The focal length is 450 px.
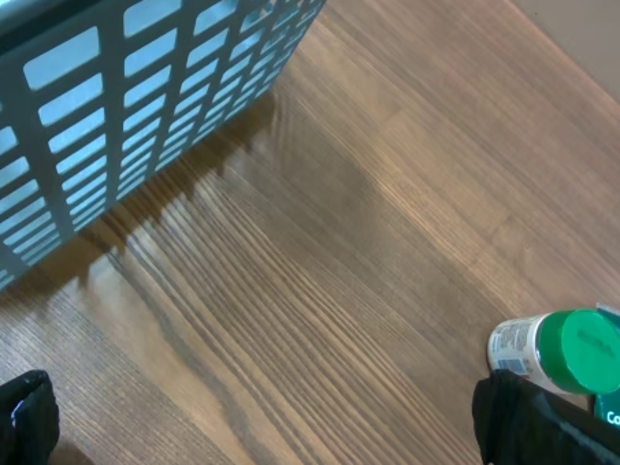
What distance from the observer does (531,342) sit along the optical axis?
380mm

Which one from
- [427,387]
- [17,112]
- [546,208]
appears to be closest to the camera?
[17,112]

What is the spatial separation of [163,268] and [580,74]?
1.966 feet

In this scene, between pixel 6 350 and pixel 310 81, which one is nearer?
pixel 6 350

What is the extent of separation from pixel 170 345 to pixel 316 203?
182 millimetres

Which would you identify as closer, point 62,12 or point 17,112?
point 62,12

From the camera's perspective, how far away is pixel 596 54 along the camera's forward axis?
0.607 metres

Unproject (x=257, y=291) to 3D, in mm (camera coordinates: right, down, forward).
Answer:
(-44, 50, 372)

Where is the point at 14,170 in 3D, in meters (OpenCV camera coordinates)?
(-0.117, -0.025, 0.165)

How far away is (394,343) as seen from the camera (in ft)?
1.313

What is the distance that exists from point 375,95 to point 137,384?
0.370m

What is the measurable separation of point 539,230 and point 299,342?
0.307m

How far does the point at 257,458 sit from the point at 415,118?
1.221ft

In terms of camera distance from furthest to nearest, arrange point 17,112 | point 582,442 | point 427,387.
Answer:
1. point 427,387
2. point 17,112
3. point 582,442

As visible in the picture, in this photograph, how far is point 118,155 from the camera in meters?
0.241

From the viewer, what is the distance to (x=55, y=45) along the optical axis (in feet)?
0.402

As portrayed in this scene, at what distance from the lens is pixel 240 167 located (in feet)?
1.326

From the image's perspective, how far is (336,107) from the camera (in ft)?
1.524

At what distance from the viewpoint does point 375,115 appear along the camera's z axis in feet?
1.571

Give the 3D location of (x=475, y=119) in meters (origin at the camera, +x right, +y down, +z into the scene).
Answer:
(0.188, -0.129, 0.527)

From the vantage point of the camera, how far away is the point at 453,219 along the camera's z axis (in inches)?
18.47

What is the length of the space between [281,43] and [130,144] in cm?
12.5

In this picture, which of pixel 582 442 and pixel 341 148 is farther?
pixel 341 148
